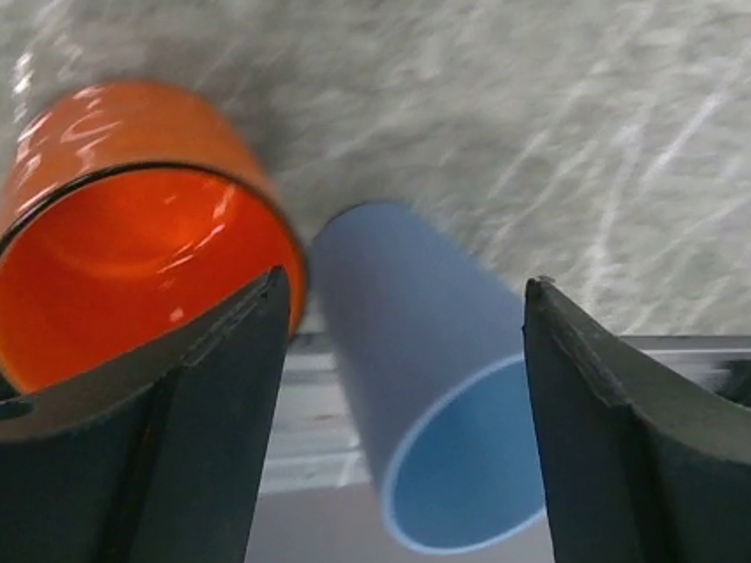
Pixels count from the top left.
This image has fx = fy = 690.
Operator: If the gripper moved a little to the left in this view, would it get closer to the orange mug?
Robot: yes
Operator: Between the claim that the blue cup is further left than the orange mug and the claim that the orange mug is further left than the blue cup, which is mistaken, the second claim or the first claim?
Robot: the first claim
